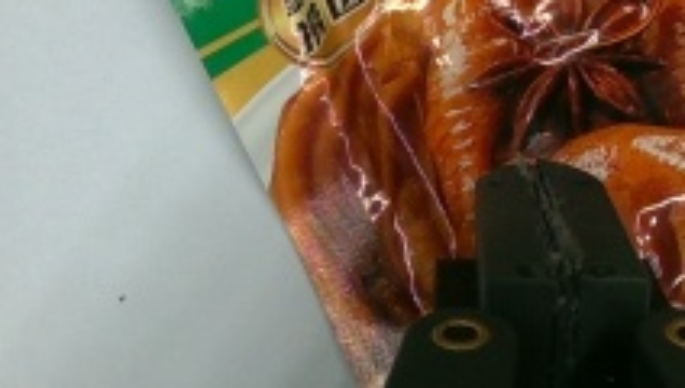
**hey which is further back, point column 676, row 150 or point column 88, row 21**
Point column 88, row 21.

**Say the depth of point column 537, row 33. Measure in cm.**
11.2 cm.

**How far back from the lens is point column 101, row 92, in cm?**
14.5 cm.

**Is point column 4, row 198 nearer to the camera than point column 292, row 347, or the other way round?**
Point column 292, row 347.

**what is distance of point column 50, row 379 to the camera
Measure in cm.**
12.9 cm.

